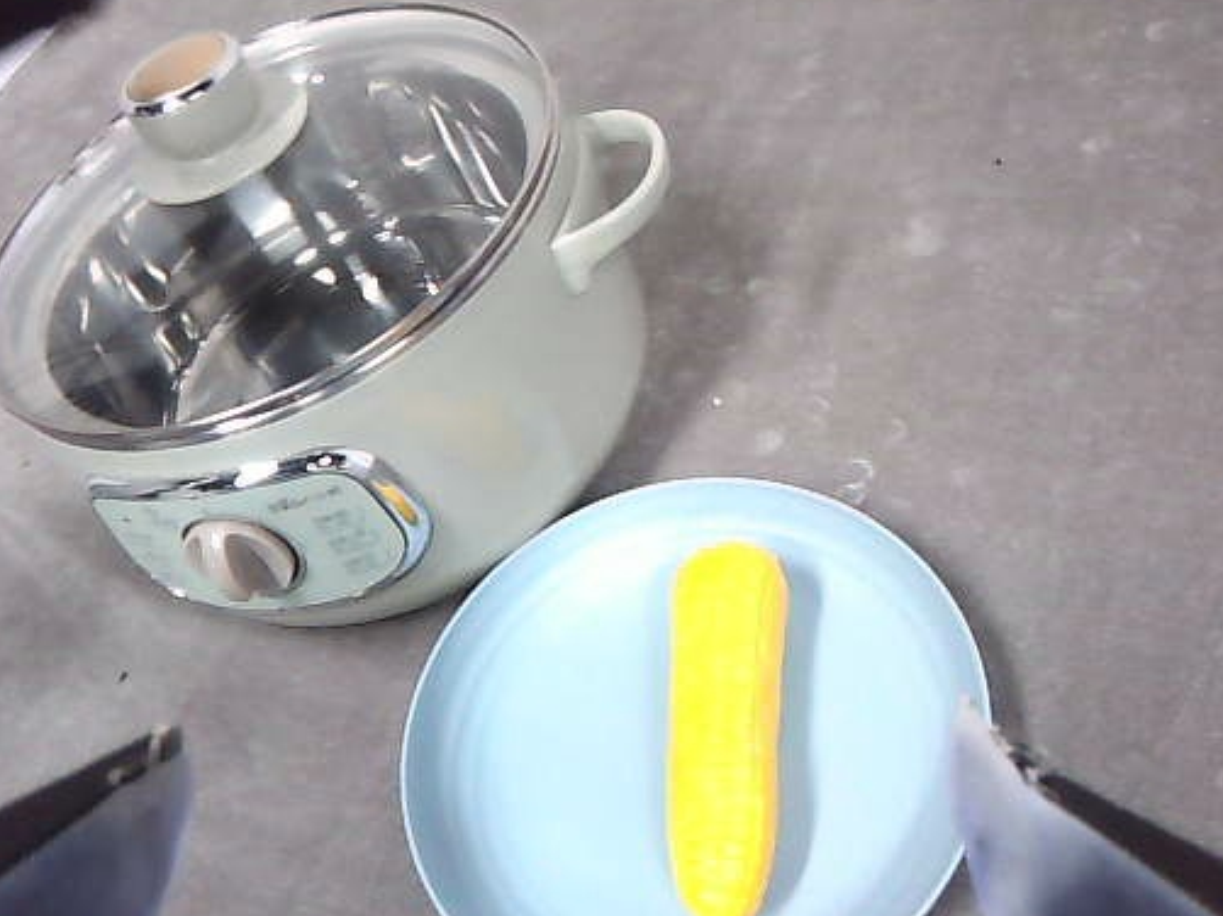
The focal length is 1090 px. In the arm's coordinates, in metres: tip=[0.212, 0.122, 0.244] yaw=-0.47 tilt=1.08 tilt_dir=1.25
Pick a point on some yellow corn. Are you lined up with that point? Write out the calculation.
Yellow corn: at (732, 585)
Spot straight below the gripper: below the picture
Gap right in the picture ≈ 0.004 m
Gap up in the picture ≈ 0.164 m
Picture right, in the arm's axes = (cos(yaw), sin(yaw)) = (cos(-0.47), sin(-0.47)) = (0.892, -0.453)
Picture up, in the arm's axes = (-sin(yaw), cos(yaw)) = (0.453, 0.892)
Move = gap right * picture right + gap up * picture up = 0.004 * (0.892, -0.453) + 0.164 * (0.453, 0.892) = (0.078, 0.144) m
New position = tip + move = (0.212, 0.122) + (0.078, 0.144) = (0.290, 0.266) m
Length of the move = sqrt(0.078^2 + 0.144^2) = 0.164 m
Lined up (within 0.02 m)? 0.164 >= 0.02, so no
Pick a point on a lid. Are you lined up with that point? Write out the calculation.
Lid: at (298, 193)
Spot straight below the gripper: below the picture
Gap right in the picture ≈ -0.164 m
Gap up in the picture ≈ 0.372 m
Picture right, in the arm's axes = (cos(yaw), sin(yaw)) = (cos(-0.47), sin(-0.47)) = (0.892, -0.453)
Picture up, in the arm's axes = (-sin(yaw), cos(yaw)) = (0.453, 0.892)
Move = gap right * picture right + gap up * picture up = -0.164 * (0.892, -0.453) + 0.372 * (0.453, 0.892) = (0.022, 0.406) m
New position = tip + move = (0.212, 0.122) + (0.022, 0.406) = (0.234, 0.528) m
Length of the move = sqrt(0.022^2 + 0.406^2) = 0.407 m
Lined up (within 0.02 m)? 0.407 >= 0.02, so no
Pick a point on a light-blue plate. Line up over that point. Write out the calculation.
Light-blue plate: at (542, 700)
Spot straight below the gripper: below the picture
Gap right in the picture ≈ -0.075 m
Gap up in the picture ≈ 0.154 m
Picture right, in the arm's axes = (cos(yaw), sin(yaw)) = (cos(-0.47), sin(-0.47)) = (0.892, -0.453)
Picture up, in the arm's axes = (-sin(yaw), cos(yaw)) = (0.453, 0.892)
Move = gap right * picture right + gap up * picture up = -0.075 * (0.892, -0.453) + 0.154 * (0.453, 0.892) = (0.003, 0.171) m
New position = tip + move = (0.212, 0.122) + (0.003, 0.171) = (0.215, 0.293) m
Length of the move = sqrt(0.003^2 + 0.171^2) = 0.171 m
Already lined up (within 0.02 m)? 0.171 >= 0.02, so no
